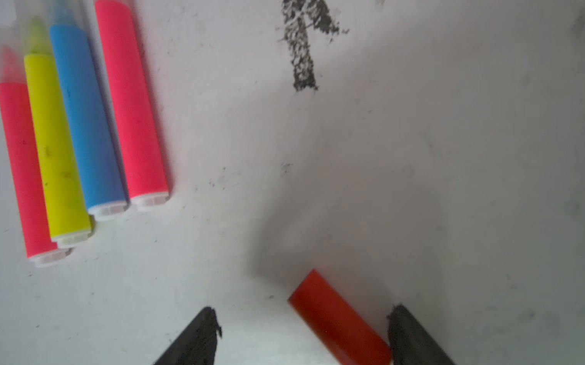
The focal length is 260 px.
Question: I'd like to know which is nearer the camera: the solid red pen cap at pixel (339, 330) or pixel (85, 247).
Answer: The solid red pen cap at pixel (339, 330).

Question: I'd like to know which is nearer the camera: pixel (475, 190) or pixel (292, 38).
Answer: Pixel (475, 190).

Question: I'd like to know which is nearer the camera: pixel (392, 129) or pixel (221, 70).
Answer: Pixel (392, 129).

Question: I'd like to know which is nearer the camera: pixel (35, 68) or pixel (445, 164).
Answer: Pixel (445, 164).

